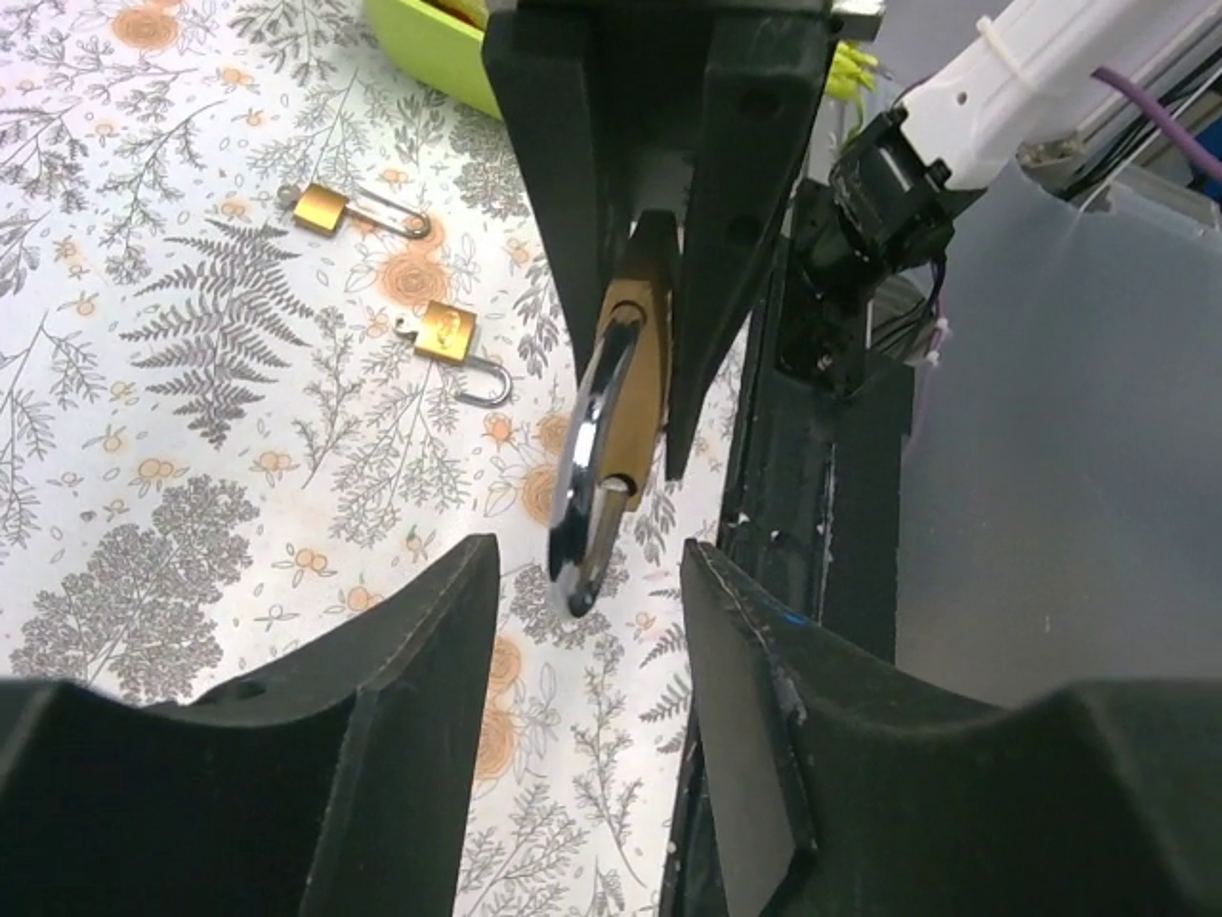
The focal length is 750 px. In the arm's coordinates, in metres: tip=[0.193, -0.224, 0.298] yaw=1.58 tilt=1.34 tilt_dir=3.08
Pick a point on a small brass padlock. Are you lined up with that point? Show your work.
Small brass padlock: at (443, 333)
Where the gripper would land if it went straight down: (589, 556)
Offset right in the picture ~ -0.025 m
Offset up in the picture ~ 0.231 m
Picture right, in the arm's axes = (cos(yaw), sin(yaw)) = (cos(1.58), sin(1.58)) = (-0.009, 1.000)
Picture up, in the arm's axes = (-sin(yaw), cos(yaw)) = (-1.000, -0.009)
Move = offset right * picture right + offset up * picture up = -0.025 * (-0.009, 1.000) + 0.231 * (-1.000, -0.009) = (-0.231, -0.027) m
Target = tip + move = (0.193, -0.224) + (-0.231, -0.027) = (-0.038, -0.251) m
Length of the move = sqrt((-0.231)**2 + (-0.027)**2) = 0.233 m
Lined up (within 0.02 m)? 0.233 >= 0.02, so no
